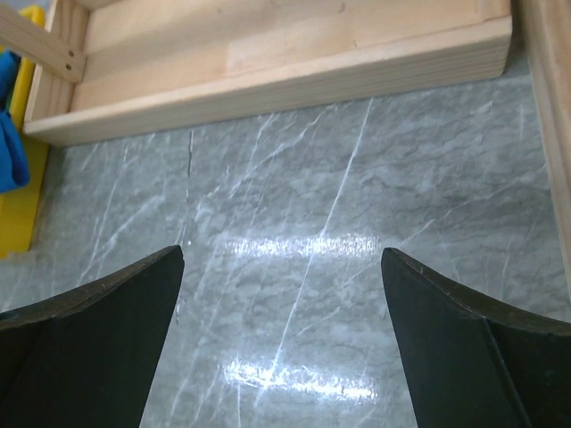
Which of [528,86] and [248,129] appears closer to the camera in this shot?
[528,86]

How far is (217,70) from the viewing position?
406 mm

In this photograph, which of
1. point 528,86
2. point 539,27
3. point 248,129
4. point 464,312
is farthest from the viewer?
point 248,129

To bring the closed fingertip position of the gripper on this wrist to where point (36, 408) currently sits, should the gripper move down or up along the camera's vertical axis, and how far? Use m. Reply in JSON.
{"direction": "down", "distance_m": 0.021}

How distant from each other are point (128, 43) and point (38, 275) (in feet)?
1.138

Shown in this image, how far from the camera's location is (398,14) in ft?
1.059

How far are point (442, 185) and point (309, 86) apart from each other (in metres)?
0.144

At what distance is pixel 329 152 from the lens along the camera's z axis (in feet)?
1.086

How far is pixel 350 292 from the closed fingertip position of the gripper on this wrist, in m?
0.165

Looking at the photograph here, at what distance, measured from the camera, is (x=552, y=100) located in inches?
9.12

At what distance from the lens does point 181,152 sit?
0.411 m

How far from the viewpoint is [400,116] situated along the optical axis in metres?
0.309

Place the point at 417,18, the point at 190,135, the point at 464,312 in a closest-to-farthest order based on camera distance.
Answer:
the point at 464,312, the point at 417,18, the point at 190,135

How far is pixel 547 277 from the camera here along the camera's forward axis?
24.2 centimetres

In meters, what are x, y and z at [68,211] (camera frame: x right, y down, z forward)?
(-0.309, 0.000, 0.479)

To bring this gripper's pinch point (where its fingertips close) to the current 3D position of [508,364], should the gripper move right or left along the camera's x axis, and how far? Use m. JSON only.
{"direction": "right", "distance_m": 0.044}

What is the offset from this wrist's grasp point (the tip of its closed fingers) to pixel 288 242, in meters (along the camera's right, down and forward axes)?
(0.002, 0.011, 0.181)

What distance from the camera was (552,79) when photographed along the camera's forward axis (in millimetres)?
225

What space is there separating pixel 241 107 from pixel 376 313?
237 millimetres

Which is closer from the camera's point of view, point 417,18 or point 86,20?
point 417,18

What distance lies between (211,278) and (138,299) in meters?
0.255

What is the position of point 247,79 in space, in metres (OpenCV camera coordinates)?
(-0.041, -0.122, 0.322)

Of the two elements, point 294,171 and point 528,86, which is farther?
point 294,171

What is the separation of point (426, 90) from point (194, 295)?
0.298 metres

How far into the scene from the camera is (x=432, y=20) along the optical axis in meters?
0.308

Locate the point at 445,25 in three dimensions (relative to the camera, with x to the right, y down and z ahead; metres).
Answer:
(0.134, -0.163, 0.302)

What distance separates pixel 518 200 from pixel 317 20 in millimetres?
258
